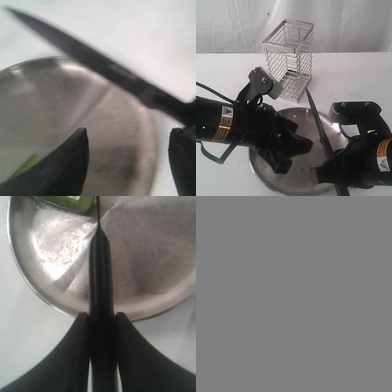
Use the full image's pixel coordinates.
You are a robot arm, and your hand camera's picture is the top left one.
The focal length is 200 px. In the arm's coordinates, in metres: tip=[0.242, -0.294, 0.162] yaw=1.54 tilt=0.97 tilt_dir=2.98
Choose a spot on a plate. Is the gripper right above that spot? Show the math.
Plate: pixel (119, 119)
Where the gripper would land: (104, 185)
Offset right in the image ~ 0.014 m
Offset up in the image ~ 0.085 m
Image right, in the arm's axes = (cos(yaw), sin(yaw)) = (cos(1.54), sin(1.54)) = (0.031, 1.000)
Image up, in the arm's axes = (-sin(yaw), cos(yaw)) = (-1.000, 0.031)
Move = offset right * image right + offset up * image up = 0.014 * (0.031, 1.000) + 0.085 * (-1.000, 0.031) = (-0.085, 0.017) m
Target = tip + move = (0.242, -0.294) + (-0.085, 0.017) = (0.157, -0.277) m
Distance to move = sqrt((-0.085)**2 + 0.017**2) = 0.087 m
Lined up (within 0.02 m)? 0.087 >= 0.02, so no
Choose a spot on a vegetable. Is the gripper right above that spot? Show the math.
Vegetable: pixel (27, 164)
Where the gripper would land: (104, 185)
Offset right in the image ~ -0.091 m
Offset up in the image ~ 0.019 m
Image right, in the arm's axes = (cos(yaw), sin(yaw)) = (cos(1.54), sin(1.54)) = (0.031, 1.000)
Image up, in the arm's axes = (-sin(yaw), cos(yaw)) = (-1.000, 0.031)
Move = offset right * image right + offset up * image up = -0.091 * (0.031, 1.000) + 0.019 * (-1.000, 0.031) = (-0.022, -0.090) m
Target = tip + move = (0.242, -0.294) + (-0.022, -0.090) = (0.220, -0.384) m
Distance to move = sqrt((-0.022)**2 + (-0.090)**2) = 0.093 m
Lined up (within 0.02 m)? 0.093 >= 0.02, so no
